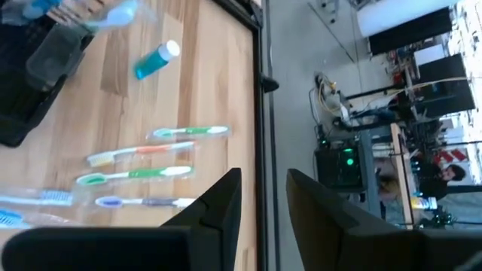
If the gripper fingers can only open to 1 centimetre, is the small teal bottle seen at [158, 57] too wide to fit between them? Reply YES or NO. YES.
Considering only the image's vertical axis, to reach the toothbrush seen at [101, 159], which way does the small teal bottle seen at [158, 57] need to move? Down.
